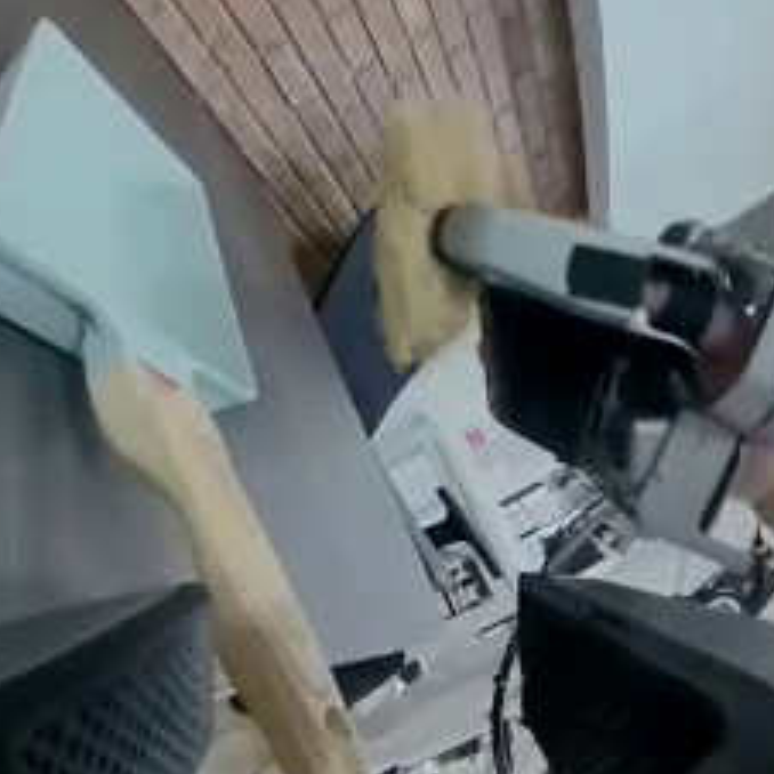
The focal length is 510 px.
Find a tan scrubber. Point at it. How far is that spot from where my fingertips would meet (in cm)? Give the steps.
Where the fingertips would meet: at (398, 576), depth ≈ 11.0 cm
Tan scrubber: at (443, 159), depth ≈ 18.4 cm
Ahead = object depth - fingertip depth = 18.4 - 11.0 = 7.4 cm
Right of the fingertips ≈ 2.2 cm
Down from the fingertips ≈ -12.0 cm
Total distance = √(ahead² + right² + down²) = √(7.4² + 2.2² + (-12.0)²) = 14.3 cm
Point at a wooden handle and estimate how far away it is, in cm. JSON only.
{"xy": [155, 422], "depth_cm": 15.0}
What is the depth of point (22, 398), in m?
0.16
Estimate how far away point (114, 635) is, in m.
0.06
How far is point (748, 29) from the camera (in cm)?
87.9
